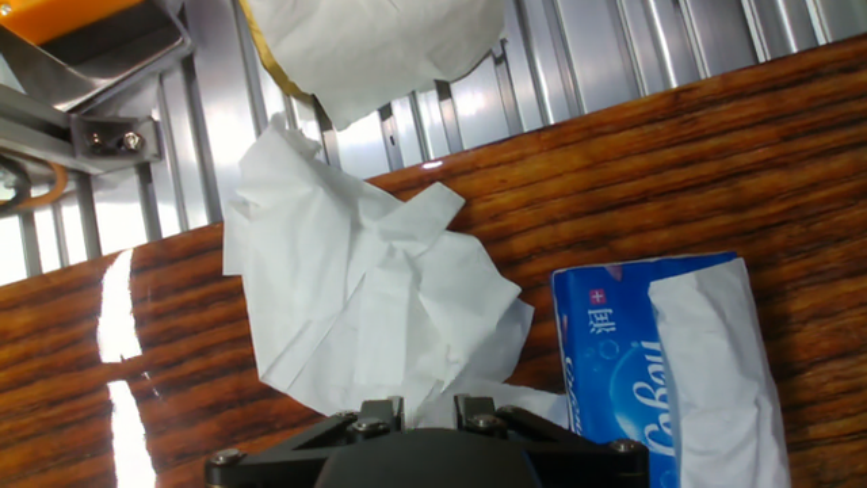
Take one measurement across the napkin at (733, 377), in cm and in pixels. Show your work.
True span ≈ 4.8 cm
Edges: (670, 388), (770, 371)
Span in the image = √((770 - 670)² + (388 - 371)²) = 101 px
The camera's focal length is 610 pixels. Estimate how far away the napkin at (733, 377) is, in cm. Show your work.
Distance = focal length × true span / span in the image = 610 × 4.8 / 101 = 29.0 cm
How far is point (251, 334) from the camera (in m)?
0.377
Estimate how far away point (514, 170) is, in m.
0.382
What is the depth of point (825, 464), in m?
0.357
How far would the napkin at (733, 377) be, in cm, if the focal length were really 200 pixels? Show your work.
Distance = focal length × true span / span in the image = 200 × 4.8 / 101 = 9.5 cm
